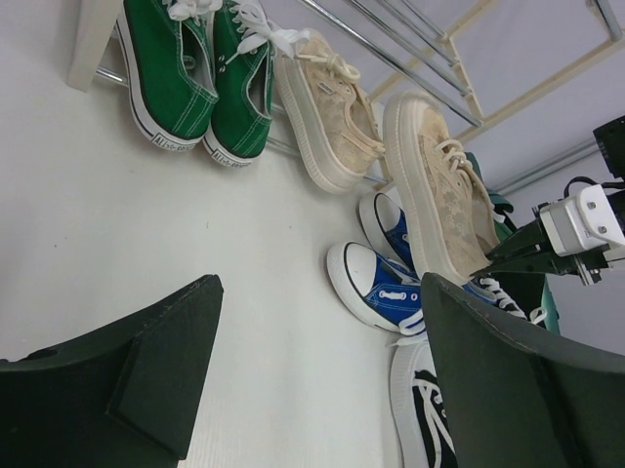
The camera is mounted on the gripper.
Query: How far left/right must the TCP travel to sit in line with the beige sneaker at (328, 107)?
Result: right: 9 mm
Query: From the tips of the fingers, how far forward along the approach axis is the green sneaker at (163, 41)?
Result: 274 mm
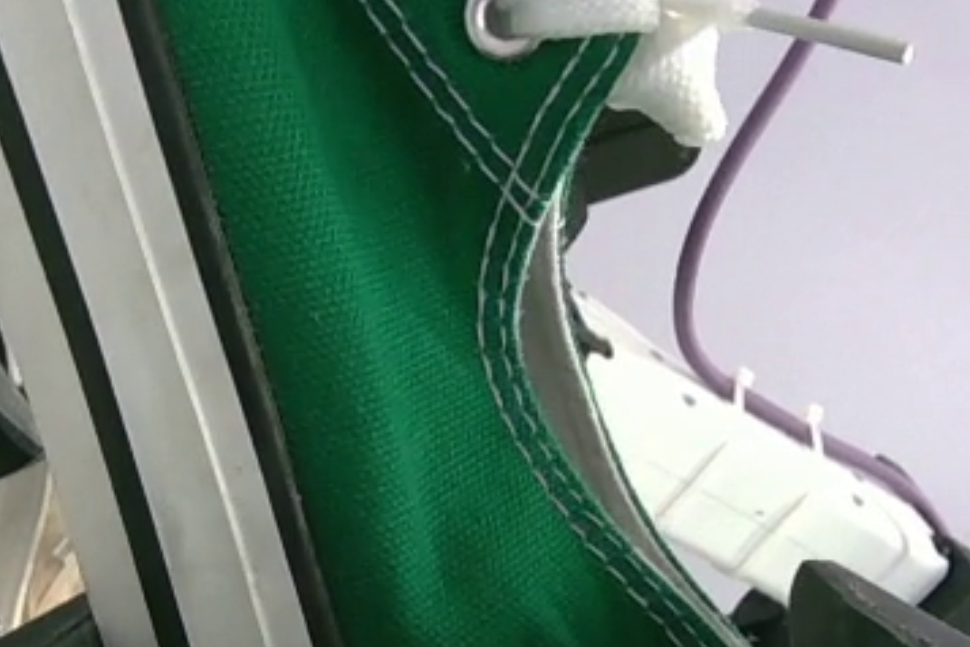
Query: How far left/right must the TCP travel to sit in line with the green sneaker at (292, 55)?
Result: left: 19 mm
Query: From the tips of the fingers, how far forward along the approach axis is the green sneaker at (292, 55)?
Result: 18 mm
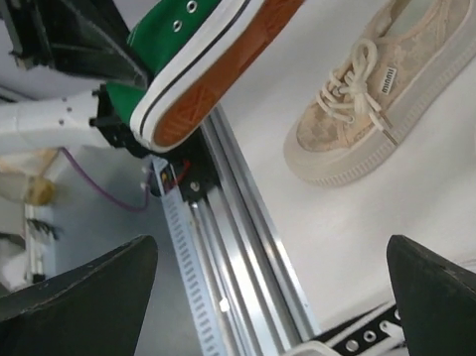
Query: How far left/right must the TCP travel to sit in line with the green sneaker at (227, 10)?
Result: left: 33 mm
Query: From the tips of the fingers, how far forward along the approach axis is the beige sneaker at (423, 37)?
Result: 240 mm
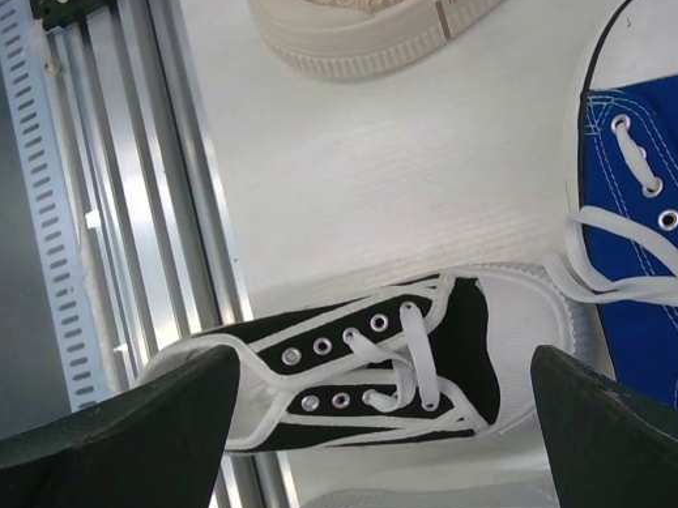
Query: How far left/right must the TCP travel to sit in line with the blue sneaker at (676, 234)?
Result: right: 125 mm
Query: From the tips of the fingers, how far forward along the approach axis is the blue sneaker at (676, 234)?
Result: 79 mm
